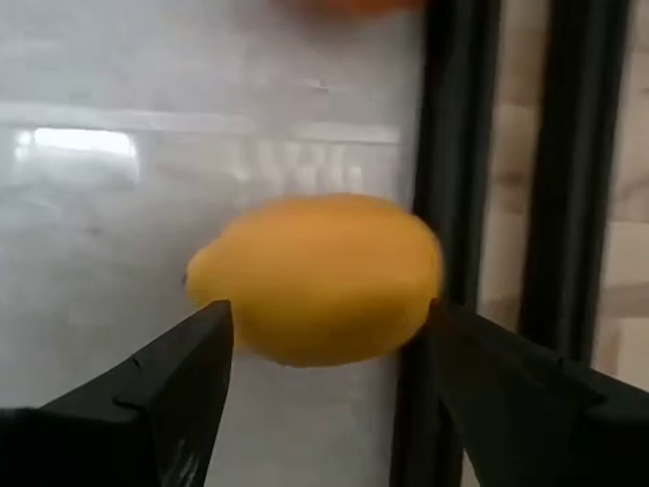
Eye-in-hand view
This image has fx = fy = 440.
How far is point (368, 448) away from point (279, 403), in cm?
Approximately 4.2 cm.
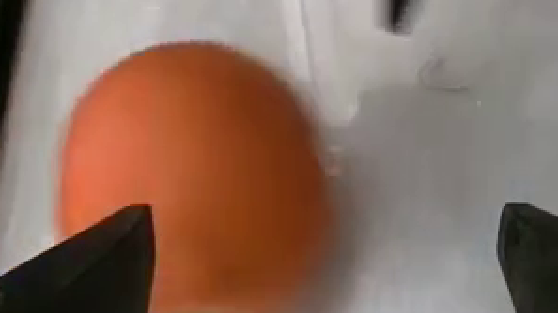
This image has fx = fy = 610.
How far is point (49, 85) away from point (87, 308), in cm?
Approximately 18.3 cm.
